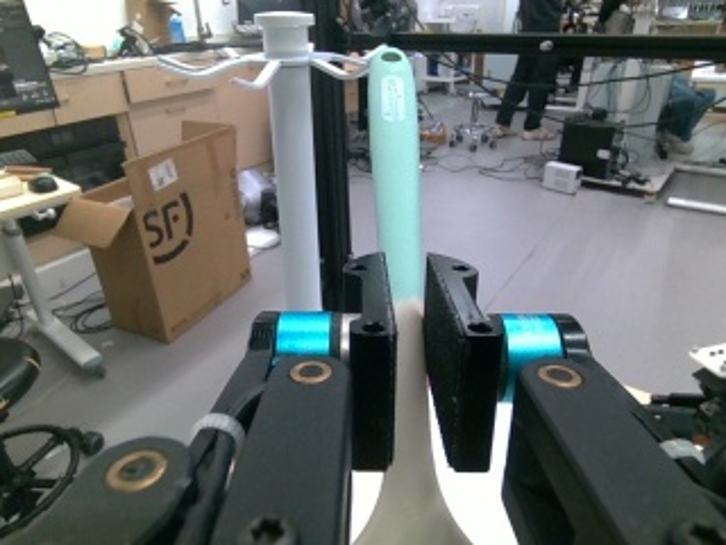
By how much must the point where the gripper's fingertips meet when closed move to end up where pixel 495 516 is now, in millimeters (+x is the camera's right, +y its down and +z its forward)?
(118, 225, 355)

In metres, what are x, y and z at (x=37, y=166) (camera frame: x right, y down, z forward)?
(-1.005, -0.326, 1.500)

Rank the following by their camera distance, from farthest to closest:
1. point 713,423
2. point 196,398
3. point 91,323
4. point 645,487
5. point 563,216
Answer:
1. point 563,216
2. point 91,323
3. point 196,398
4. point 713,423
5. point 645,487

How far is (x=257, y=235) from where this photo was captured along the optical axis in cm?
261.4

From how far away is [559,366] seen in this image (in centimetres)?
7.3

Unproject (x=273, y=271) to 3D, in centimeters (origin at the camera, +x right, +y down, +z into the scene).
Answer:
(-41.7, -0.5, 229.0)

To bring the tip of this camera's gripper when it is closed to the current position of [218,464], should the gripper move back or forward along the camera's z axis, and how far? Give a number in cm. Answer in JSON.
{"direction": "back", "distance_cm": 5.5}

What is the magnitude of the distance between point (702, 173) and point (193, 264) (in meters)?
3.543

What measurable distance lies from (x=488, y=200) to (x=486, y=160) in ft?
3.067

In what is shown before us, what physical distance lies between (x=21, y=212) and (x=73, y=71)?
4.433 ft

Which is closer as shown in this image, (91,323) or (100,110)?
(91,323)

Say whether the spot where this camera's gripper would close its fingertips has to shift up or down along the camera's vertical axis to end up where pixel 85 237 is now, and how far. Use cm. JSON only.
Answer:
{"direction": "up", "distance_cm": 12.0}

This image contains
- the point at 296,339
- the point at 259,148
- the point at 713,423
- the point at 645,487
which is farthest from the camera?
the point at 259,148

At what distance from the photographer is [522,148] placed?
4131mm

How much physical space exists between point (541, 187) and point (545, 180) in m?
0.053

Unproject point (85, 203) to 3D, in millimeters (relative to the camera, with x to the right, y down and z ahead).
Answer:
(-911, -227, 1597)

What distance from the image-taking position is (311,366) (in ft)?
0.233

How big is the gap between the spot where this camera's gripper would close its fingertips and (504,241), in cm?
257.9

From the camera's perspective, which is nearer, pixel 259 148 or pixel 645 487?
pixel 645 487

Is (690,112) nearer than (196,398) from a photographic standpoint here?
No

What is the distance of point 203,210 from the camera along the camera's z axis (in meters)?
1.840

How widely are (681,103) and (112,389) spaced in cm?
379.7

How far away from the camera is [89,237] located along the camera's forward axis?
61.01 inches

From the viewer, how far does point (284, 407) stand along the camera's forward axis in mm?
62

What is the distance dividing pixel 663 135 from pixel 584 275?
202.8cm

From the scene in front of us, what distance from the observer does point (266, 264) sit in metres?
2.352

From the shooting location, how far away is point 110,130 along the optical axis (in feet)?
8.151
